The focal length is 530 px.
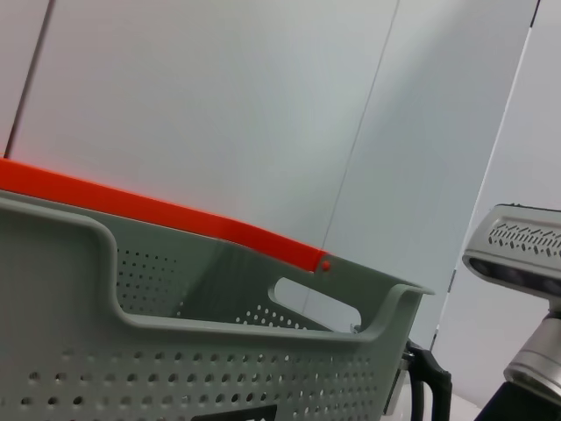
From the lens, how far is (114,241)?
0.202 meters

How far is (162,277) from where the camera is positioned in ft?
1.700

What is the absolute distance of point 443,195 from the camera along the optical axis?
0.869 m

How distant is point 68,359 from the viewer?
0.211 meters

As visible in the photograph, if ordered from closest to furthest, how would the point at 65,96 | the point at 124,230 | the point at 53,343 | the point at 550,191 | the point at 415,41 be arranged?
1. the point at 53,343
2. the point at 65,96
3. the point at 124,230
4. the point at 415,41
5. the point at 550,191

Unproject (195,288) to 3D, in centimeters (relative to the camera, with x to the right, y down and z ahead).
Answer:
(-8.1, 7.5, 54.1)

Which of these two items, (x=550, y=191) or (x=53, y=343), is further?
(x=550, y=191)

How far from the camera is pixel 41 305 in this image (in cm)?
19.8

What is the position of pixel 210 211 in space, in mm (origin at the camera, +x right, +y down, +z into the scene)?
(-67, -2, 560)

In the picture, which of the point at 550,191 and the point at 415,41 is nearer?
the point at 415,41

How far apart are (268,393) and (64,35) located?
0.313 meters

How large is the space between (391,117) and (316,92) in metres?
0.156

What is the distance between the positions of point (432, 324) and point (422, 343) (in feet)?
0.123

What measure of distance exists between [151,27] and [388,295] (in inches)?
11.97

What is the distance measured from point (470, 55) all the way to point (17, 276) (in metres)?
0.787

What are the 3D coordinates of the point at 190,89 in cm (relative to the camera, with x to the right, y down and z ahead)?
(-8.0, -11.9, 50.6)

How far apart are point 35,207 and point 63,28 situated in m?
0.284

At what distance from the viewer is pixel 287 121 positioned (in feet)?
1.970

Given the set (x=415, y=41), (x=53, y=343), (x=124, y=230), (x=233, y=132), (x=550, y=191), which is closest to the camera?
(x=53, y=343)

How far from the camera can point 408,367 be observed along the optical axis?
56.6 centimetres

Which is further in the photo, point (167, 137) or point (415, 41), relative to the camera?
point (415, 41)

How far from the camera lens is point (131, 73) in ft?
1.520

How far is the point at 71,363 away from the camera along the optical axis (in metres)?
0.212
